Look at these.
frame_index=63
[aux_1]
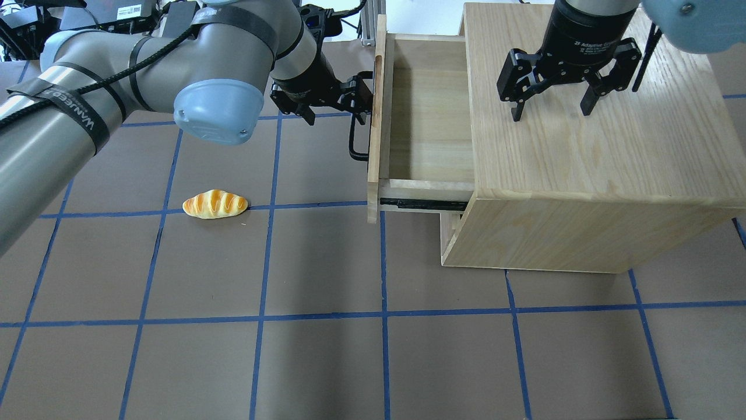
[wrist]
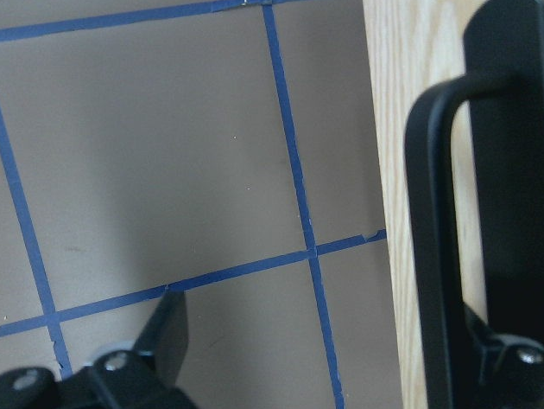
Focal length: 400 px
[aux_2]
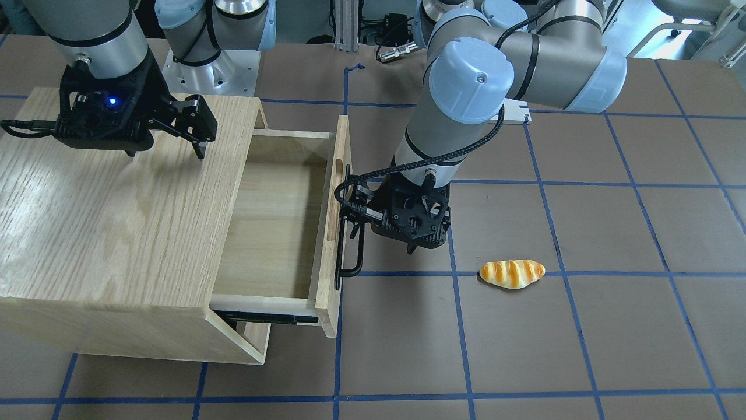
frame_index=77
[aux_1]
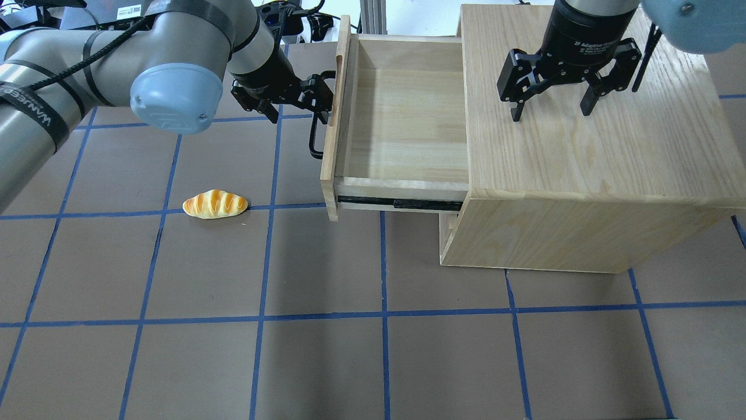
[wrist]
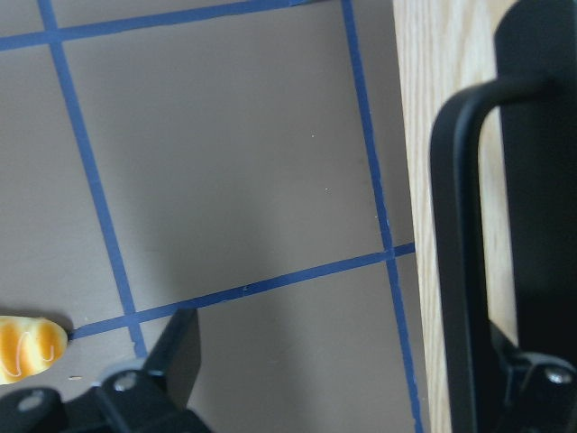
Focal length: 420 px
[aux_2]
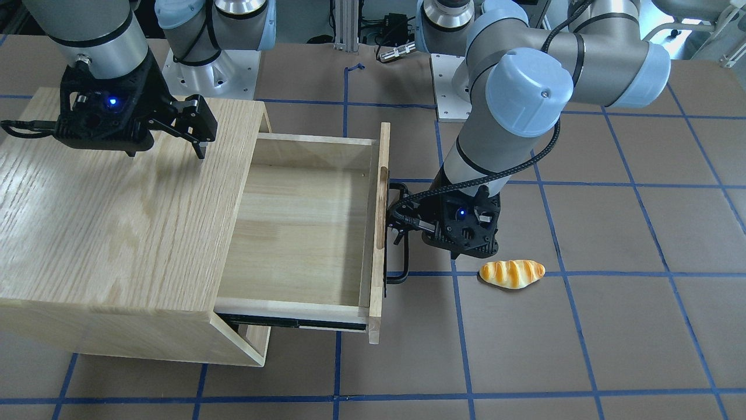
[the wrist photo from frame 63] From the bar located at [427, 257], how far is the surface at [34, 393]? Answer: About 102 millimetres.
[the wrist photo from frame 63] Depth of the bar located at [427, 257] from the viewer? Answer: About 112 millimetres.
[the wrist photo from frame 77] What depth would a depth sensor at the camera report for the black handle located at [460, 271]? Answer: About 109 millimetres.
